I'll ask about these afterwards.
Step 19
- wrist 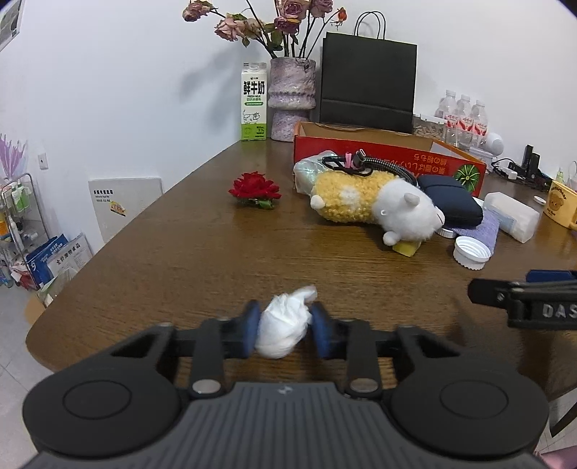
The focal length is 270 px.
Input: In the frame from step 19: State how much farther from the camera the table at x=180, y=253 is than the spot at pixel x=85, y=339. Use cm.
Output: 9.7 cm
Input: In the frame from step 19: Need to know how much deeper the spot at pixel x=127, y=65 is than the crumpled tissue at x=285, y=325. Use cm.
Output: 58.7 cm
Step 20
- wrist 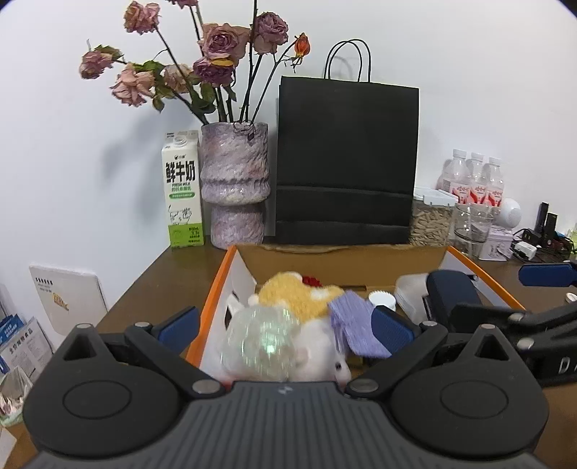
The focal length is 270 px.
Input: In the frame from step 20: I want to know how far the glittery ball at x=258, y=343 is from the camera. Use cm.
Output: 18.4 cm
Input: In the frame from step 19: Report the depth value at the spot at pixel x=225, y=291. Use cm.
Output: 19.7 cm
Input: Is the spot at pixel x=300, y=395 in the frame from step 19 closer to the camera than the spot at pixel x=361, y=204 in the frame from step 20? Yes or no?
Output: Yes
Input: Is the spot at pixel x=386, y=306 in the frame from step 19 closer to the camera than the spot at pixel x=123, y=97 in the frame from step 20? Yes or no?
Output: Yes
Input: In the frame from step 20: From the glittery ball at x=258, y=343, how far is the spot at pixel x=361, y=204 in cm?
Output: 36.9 cm
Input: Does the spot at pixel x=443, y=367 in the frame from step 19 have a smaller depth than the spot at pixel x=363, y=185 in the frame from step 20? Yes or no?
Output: Yes
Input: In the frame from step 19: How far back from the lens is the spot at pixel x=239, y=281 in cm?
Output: 20.7 cm
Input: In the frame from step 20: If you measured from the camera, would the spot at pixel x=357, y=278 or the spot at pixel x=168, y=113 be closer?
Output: The spot at pixel x=357, y=278
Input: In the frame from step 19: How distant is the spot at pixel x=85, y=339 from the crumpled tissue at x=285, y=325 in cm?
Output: 14.4 cm
